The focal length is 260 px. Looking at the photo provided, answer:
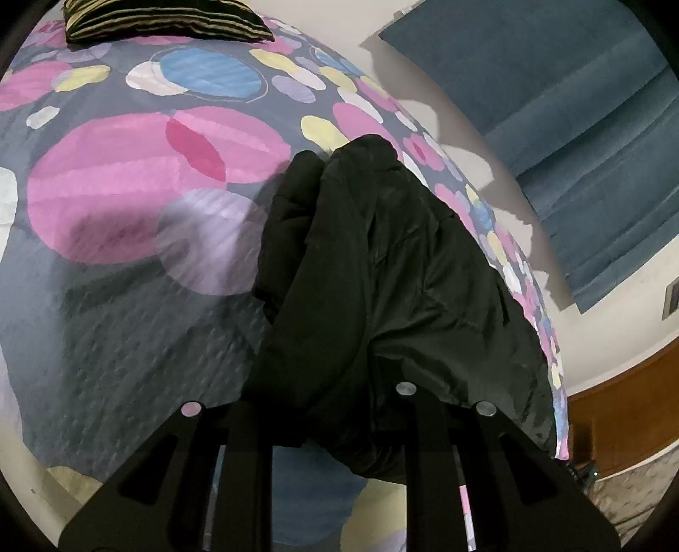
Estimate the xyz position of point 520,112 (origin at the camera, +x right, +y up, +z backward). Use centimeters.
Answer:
(54.1, 49.1, -52.4)

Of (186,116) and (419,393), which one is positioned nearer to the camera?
(419,393)

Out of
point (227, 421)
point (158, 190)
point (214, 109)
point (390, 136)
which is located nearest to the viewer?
point (227, 421)

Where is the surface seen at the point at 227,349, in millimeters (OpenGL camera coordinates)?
(-53, -34, -112)

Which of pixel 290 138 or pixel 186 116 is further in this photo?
pixel 290 138

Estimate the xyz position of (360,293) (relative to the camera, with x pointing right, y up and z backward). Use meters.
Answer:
(0.009, -0.007, -0.117)

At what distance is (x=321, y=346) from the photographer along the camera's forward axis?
97mm

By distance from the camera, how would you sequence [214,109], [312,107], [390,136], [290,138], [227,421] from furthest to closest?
[390,136] → [312,107] → [290,138] → [214,109] → [227,421]

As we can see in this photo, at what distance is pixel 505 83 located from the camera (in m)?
0.482

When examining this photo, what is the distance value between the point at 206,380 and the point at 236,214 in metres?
0.096

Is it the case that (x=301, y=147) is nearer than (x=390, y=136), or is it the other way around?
(x=301, y=147)

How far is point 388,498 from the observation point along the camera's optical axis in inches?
4.59

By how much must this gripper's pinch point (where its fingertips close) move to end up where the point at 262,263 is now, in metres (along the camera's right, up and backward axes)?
(-0.040, 0.042, -0.004)

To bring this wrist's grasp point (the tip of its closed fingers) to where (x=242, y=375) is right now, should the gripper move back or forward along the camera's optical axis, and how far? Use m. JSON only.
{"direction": "back", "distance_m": 0.020}

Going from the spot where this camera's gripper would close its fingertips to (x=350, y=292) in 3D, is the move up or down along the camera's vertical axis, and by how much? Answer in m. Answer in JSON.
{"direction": "up", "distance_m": 0.028}

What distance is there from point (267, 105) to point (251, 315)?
0.782ft

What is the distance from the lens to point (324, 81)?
386 millimetres

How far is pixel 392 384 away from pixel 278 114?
0.278 meters

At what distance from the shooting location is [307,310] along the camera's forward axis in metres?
0.100

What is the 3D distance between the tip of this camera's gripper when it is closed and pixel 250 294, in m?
0.054

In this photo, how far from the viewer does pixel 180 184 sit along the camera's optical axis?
0.128 meters

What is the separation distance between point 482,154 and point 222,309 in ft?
3.121

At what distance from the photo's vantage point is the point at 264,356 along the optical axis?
3.48 inches

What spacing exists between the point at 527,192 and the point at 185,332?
94.8 cm

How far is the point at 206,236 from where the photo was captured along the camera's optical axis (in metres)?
0.128

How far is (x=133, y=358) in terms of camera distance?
80 mm

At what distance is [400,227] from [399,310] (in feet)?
0.217
